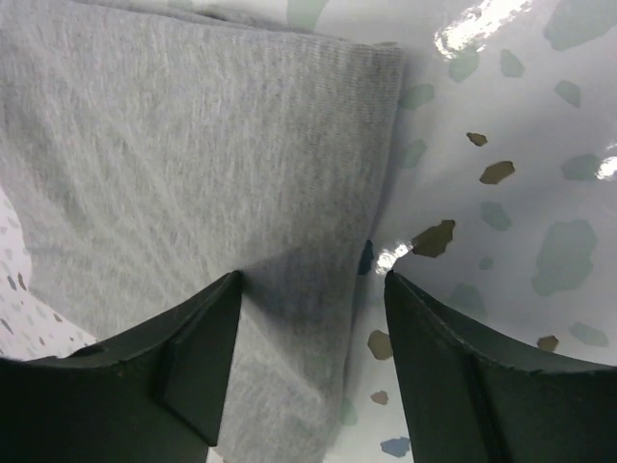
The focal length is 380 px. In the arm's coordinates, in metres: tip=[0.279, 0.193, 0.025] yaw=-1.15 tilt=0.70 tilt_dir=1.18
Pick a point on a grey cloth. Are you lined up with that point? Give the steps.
Grey cloth: pixel (183, 149)
Going straight down, the gripper lands at: (312, 283)
Gap right in the image ≈ -0.050 m
Gap up in the image ≈ 0.051 m
Image right, in the arm's axes = (cos(yaw), sin(yaw)) = (cos(-1.15), sin(-1.15)) = (0.408, -0.913)
Image up, in the arm's axes = (-sin(yaw), cos(yaw)) = (0.913, 0.408)
Move = gap right × image right + gap up × image up = -0.050 × (0.408, -0.913) + 0.051 × (0.913, 0.408) = (0.026, 0.066) m
New position = tip + move = (0.279, 0.193) + (0.026, 0.066) = (0.305, 0.259) m
Length of the move = √(0.026² + 0.066²) = 0.071 m
Lined up (within 0.02 m)? 0.071 ≥ 0.02, so no
